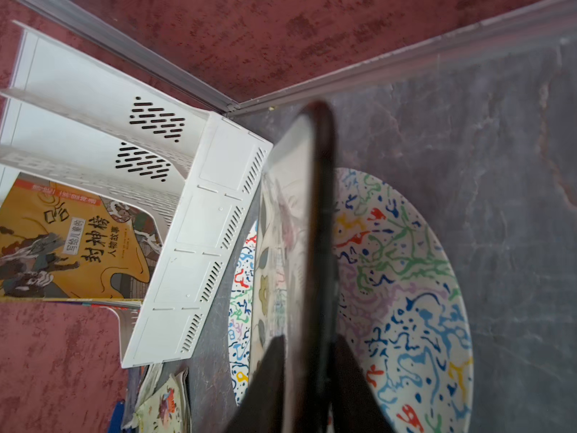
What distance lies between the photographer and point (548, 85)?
4.99 inches

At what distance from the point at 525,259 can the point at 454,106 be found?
0.103 meters

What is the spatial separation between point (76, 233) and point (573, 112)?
0.476m

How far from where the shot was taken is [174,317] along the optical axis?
34.3 cm

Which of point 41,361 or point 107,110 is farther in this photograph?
point 41,361

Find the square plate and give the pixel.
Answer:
[324, 225]

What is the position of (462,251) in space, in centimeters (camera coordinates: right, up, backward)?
(10.8, -2.0, -14.3)

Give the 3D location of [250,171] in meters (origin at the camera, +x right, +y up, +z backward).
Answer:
(-0.050, 0.056, -0.325)

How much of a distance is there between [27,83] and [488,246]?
564 millimetres

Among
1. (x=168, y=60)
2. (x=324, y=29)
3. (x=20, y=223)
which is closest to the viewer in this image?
(x=324, y=29)

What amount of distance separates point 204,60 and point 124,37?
143 mm

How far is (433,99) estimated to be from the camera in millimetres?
176

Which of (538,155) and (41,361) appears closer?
(538,155)

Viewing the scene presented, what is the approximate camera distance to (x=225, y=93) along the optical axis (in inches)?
21.25

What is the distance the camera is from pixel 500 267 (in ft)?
0.420

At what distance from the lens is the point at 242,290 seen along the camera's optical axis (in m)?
0.269

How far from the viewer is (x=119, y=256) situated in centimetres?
34.3

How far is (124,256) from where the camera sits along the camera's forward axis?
34.8cm
